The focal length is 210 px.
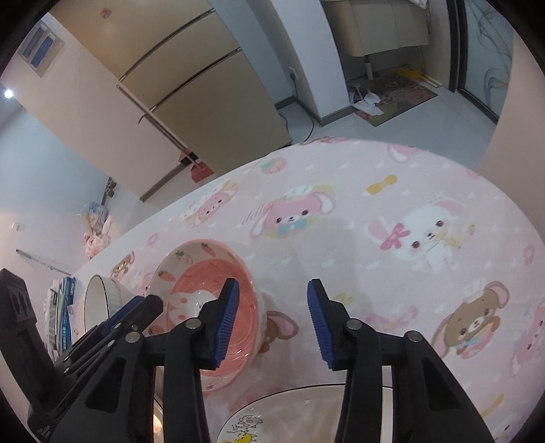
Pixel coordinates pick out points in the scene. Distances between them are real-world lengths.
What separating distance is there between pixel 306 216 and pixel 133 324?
0.180 meters

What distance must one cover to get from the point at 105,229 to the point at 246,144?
2189mm

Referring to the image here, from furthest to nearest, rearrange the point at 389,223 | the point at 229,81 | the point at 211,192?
1. the point at 229,81
2. the point at 211,192
3. the point at 389,223

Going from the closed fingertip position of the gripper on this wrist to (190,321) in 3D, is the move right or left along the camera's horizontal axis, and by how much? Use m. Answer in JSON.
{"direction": "left", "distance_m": 0.035}

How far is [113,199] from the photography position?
2307 millimetres

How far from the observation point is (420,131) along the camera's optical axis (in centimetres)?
92.5

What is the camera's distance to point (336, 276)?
0.166 metres

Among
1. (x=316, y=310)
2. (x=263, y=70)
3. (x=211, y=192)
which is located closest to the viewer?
(x=316, y=310)

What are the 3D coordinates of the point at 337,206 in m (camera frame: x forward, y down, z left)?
(0.192, -0.022, -0.062)

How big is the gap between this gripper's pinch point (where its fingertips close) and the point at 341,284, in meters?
0.065

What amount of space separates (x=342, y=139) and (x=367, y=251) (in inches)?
5.52

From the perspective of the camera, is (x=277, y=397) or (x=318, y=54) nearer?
(x=277, y=397)

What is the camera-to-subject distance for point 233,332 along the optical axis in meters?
0.172

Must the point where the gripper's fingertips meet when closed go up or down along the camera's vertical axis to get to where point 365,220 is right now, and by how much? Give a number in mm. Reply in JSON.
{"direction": "up", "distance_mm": 45}

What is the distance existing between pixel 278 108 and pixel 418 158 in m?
1.602

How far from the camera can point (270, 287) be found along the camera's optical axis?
0.185 meters

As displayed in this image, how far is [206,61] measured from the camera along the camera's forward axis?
0.665 metres

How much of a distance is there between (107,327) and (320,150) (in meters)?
0.285

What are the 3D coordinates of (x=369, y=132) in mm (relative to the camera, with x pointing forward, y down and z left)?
(1066, -583, -581)

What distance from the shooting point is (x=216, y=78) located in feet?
2.444

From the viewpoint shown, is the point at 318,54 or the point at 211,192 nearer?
the point at 211,192

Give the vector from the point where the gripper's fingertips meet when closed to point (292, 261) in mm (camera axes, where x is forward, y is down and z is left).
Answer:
(58, -8, -17)

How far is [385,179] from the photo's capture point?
182mm

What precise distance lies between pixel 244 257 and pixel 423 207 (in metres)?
0.183

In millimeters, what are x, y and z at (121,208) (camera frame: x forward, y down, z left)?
(2023, -252, 1800)

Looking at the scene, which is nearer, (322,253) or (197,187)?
(322,253)

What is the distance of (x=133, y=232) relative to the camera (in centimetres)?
32.7
